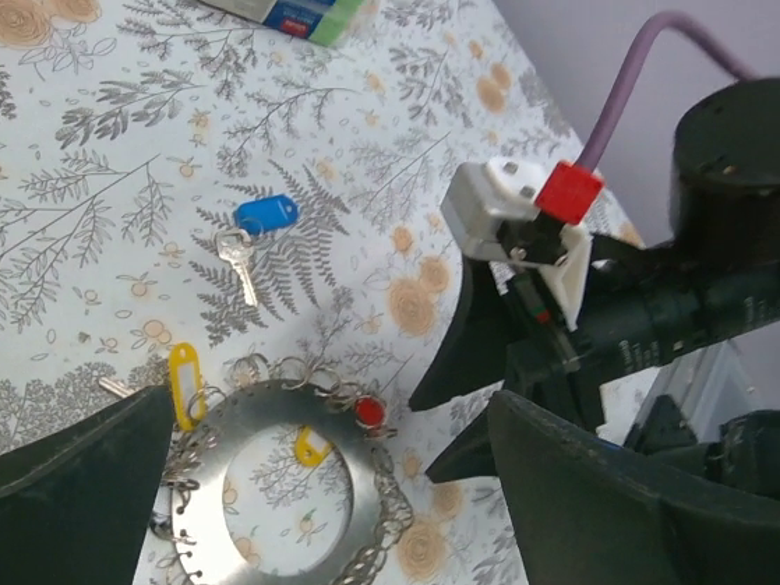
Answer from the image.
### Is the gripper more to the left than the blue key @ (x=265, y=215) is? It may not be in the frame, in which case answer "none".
no

